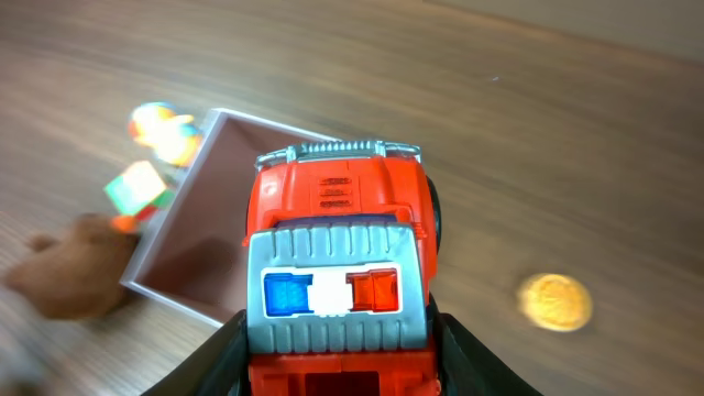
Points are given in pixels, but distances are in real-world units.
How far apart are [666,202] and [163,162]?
22.85 inches

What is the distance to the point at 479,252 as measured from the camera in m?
0.375

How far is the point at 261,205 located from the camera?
0.096 m

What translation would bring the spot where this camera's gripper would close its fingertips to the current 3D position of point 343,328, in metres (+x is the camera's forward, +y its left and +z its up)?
(-0.013, 0.001, 0.005)

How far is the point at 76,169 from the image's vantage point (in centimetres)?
47.3

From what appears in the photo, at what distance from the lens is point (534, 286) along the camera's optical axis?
1.104 ft

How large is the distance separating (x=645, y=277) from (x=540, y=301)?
0.381 feet

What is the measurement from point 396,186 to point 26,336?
51.5 centimetres

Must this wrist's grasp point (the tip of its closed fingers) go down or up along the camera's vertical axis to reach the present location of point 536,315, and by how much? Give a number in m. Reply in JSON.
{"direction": "down", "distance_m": 0.075}

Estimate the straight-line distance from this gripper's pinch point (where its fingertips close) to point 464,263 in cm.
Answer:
30.6

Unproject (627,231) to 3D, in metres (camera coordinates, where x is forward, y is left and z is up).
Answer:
(0.364, -0.287, -0.036)

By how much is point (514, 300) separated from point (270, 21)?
0.483 metres

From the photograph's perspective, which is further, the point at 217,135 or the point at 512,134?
the point at 512,134

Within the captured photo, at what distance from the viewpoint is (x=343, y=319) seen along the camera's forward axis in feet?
0.267

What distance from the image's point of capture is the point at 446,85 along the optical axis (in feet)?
1.462

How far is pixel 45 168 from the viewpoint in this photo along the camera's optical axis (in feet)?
1.571

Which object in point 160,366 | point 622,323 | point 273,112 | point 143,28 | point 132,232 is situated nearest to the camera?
point 622,323

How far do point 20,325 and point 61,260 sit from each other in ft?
0.440

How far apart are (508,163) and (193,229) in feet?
1.155

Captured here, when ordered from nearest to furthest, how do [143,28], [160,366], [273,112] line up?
[160,366] → [273,112] → [143,28]

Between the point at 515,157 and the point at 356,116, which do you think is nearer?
the point at 515,157

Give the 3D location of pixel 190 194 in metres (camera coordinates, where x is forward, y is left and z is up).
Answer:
(0.354, 0.157, 0.002)

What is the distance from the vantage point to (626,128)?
400mm

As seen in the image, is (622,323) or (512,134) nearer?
(622,323)

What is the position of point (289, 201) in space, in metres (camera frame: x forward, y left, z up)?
(0.094, 0.016, -0.001)

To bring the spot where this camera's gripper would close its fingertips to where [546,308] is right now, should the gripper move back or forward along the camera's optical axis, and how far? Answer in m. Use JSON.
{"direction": "forward", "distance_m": 0.233}

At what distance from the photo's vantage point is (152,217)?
411mm
